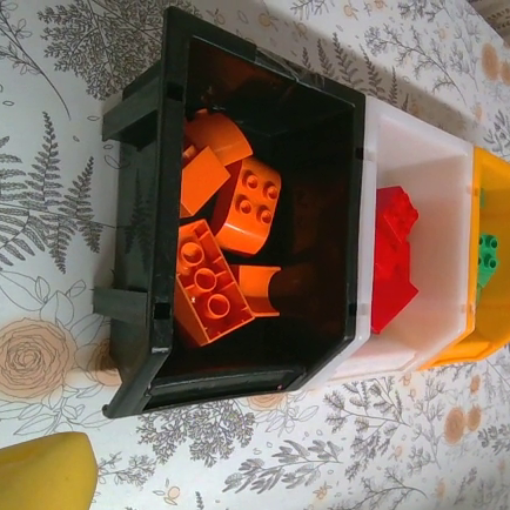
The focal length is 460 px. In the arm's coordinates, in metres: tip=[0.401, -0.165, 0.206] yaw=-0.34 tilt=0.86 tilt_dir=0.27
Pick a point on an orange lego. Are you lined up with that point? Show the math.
Orange lego: at (246, 202)
Spot straight below the gripper: (65, 354)
Offset right in the image ≈ 0.093 m
Offset up in the image ≈ 0.083 m
Image right, in the arm's axes = (cos(yaw), sin(yaw)) = (cos(-0.34), sin(-0.34)) = (0.943, -0.333)
Image up, in the arm's axes = (-sin(yaw), cos(yaw)) = (0.333, 0.943)
Move = offset right × image right + offset up × image up = 0.093 × (0.943, -0.333) + 0.083 × (0.333, 0.943) = (0.115, 0.047) m
Goal = tip + move = (0.401, -0.165) + (0.115, 0.047) = (0.516, -0.118) m
Distance to move = √(0.115² + 0.047²) = 0.124 m
Lined up (within 0.02 m)? 0.124 ≥ 0.02, so no
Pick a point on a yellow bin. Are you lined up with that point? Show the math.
Yellow bin: at (508, 187)
Spot straight below the gripper: (65, 354)
Offset right in the image ≈ 0.361 m
Offset up in the image ≈ 0.119 m
Image right, in the arm's axes = (cos(yaw), sin(yaw)) = (cos(-0.34), sin(-0.34)) = (0.943, -0.333)
Image up, in the arm's axes = (-sin(yaw), cos(yaw)) = (0.333, 0.943)
Move = offset right × image right + offset up × image up = 0.361 × (0.943, -0.333) + 0.119 × (0.333, 0.943) = (0.380, -0.008) m
Goal = tip + move = (0.401, -0.165) + (0.380, -0.008) = (0.781, -0.173) m
Distance to move = √(0.380² + (-0.008)²) = 0.380 m
Lined up (within 0.02 m)? 0.380 ≥ 0.02, so no
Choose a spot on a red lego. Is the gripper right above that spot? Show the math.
Red lego: at (395, 290)
Spot straight below the gripper: (65, 354)
Offset right in the image ≈ 0.206 m
Offset up in the image ≈ 0.027 m
Image right, in the arm's axes = (cos(yaw), sin(yaw)) = (cos(-0.34), sin(-0.34)) = (0.943, -0.333)
Image up, in the arm's axes = (-sin(yaw), cos(yaw)) = (0.333, 0.943)
Move = offset right × image right + offset up × image up = 0.206 × (0.943, -0.333) + 0.027 × (0.333, 0.943) = (0.203, -0.043) m
Goal = tip + move = (0.401, -0.165) + (0.203, -0.043) = (0.604, -0.208) m
Distance to move = √(0.203² + (-0.043)²) = 0.208 m
Lined up (within 0.02 m)? 0.208 ≥ 0.02, so no
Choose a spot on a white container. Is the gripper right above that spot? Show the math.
White container: at (414, 155)
Spot straight below the gripper: (65, 354)
Offset right in the image ≈ 0.224 m
Offset up in the image ≈ 0.127 m
Image right, in the arm's axes = (cos(yaw), sin(yaw)) = (cos(-0.34), sin(-0.34)) = (0.943, -0.333)
Image up, in the arm's axes = (-sin(yaw), cos(yaw)) = (0.333, 0.943)
Move = offset right × image right + offset up × image up = 0.224 × (0.943, -0.333) + 0.127 × (0.333, 0.943) = (0.254, 0.045) m
Goal = tip + move = (0.401, -0.165) + (0.254, 0.045) = (0.655, -0.120) m
Distance to move = √(0.254² + 0.045²) = 0.258 m
Lined up (within 0.02 m)? 0.258 ≥ 0.02, so no
